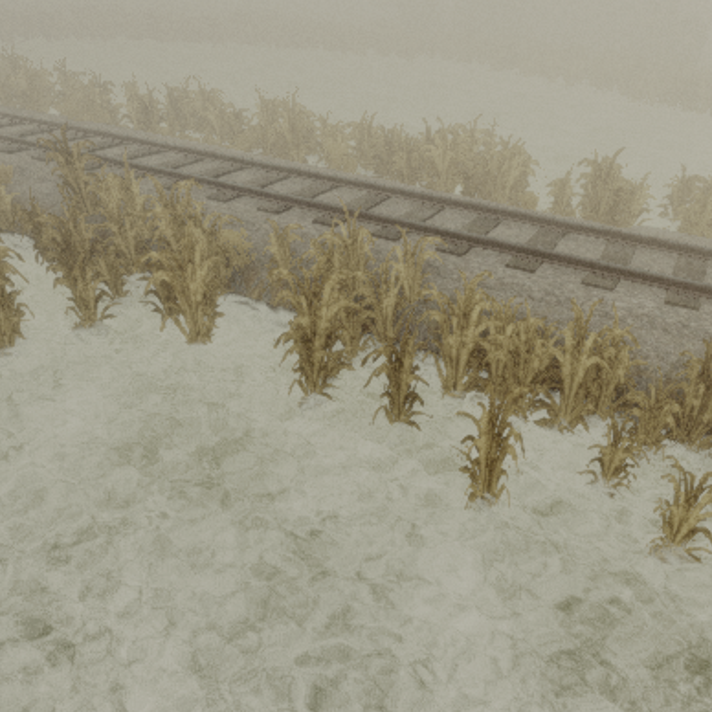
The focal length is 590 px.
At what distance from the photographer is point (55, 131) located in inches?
647

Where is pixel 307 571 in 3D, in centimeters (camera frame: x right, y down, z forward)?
(-42, 208, 579)

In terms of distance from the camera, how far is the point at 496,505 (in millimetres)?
6341

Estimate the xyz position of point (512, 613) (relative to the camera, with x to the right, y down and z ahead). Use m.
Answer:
(1.46, 2.37, 5.22)

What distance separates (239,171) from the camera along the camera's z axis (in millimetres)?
13454

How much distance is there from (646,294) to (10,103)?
21.1 m

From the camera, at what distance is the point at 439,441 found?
729cm

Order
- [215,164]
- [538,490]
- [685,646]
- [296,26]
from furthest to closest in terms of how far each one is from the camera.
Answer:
[296,26] → [215,164] → [538,490] → [685,646]

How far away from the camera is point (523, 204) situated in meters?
11.8

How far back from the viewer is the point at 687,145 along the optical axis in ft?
66.5

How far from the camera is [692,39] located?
30.5 meters

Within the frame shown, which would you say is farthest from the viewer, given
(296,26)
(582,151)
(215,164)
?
(296,26)

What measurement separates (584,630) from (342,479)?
3.01 metres

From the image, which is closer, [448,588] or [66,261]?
[448,588]

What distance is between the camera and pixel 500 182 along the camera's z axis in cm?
1295

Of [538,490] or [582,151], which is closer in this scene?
[538,490]

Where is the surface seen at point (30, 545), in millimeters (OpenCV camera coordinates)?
(-3090, 1849, 6277)

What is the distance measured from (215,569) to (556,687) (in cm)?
328

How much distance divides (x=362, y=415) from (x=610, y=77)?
1144 inches

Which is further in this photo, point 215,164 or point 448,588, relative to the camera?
point 215,164

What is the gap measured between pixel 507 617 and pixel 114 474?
4.57 meters
